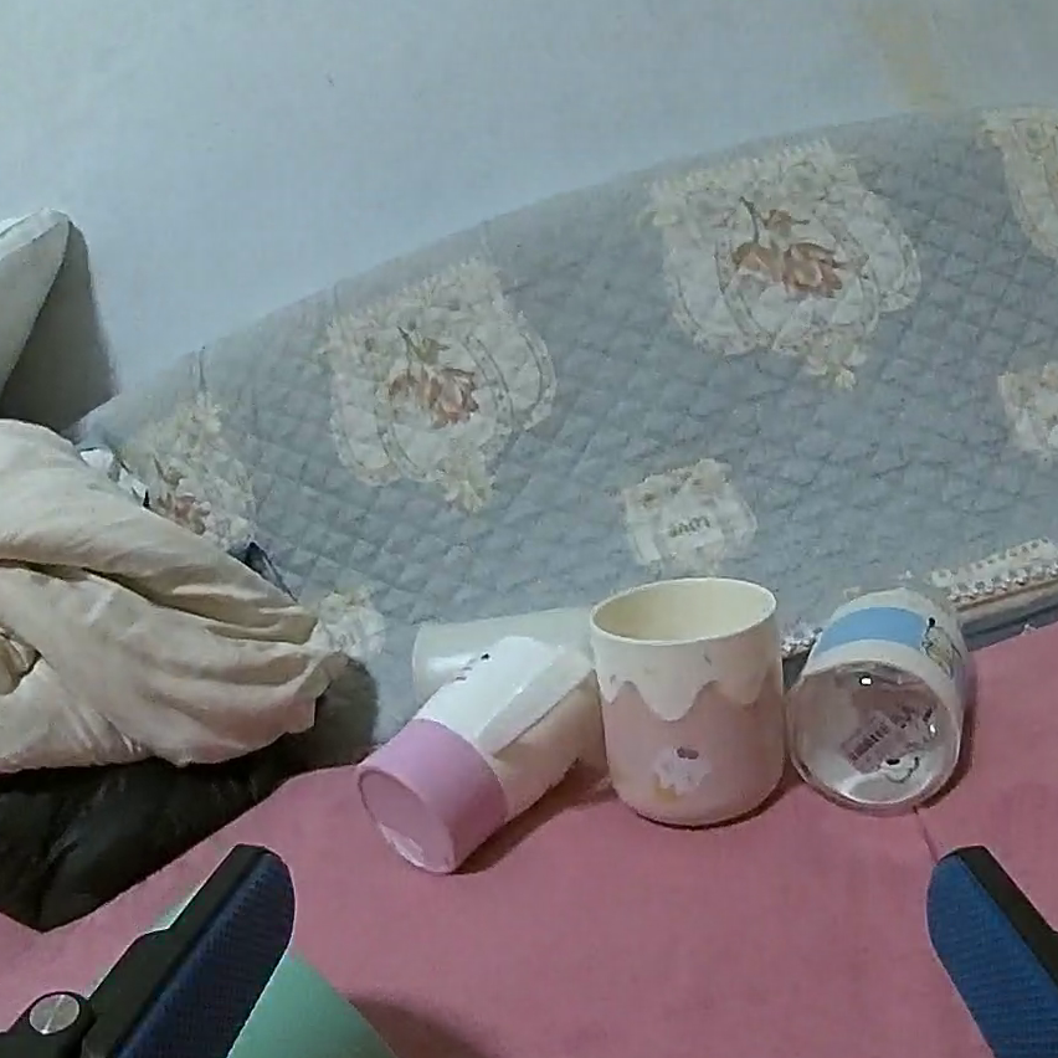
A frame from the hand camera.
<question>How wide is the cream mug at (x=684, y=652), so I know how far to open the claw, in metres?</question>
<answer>I'd put it at 0.076m.</answer>
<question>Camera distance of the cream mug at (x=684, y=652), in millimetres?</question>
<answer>About 299mm.</answer>
